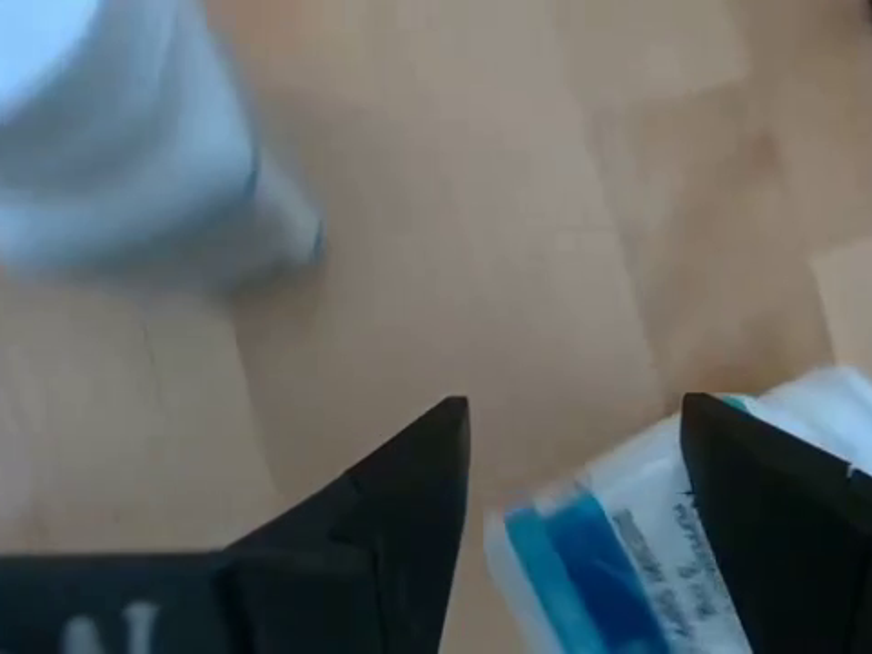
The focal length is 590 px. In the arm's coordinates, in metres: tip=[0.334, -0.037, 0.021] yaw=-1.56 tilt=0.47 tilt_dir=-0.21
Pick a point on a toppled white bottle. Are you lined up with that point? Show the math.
Toppled white bottle: pixel (629, 584)
Going straight down, the gripper lands at: (555, 418)
Offset right in the image ≈ 0.010 m
Offset up in the image ≈ -0.028 m
Image right, in the arm's axes = (cos(yaw), sin(yaw)) = (cos(-1.56), sin(-1.56)) = (0.011, -1.000)
Image up, in the arm's axes = (-sin(yaw), cos(yaw)) = (1.000, 0.011)
Move = offset right · image right + offset up · image up = 0.010 · (0.011, -1.000) + (-0.028) · (1.000, 0.011) = (-0.028, -0.010) m
Goal = tip + move = (0.334, -0.037) + (-0.028, -0.010) = (0.306, -0.047) m
Length of the move = √((-0.028)² + (-0.010)²) = 0.030 m
Lined up (within 0.02 m)? 0.030 ≥ 0.02, so no
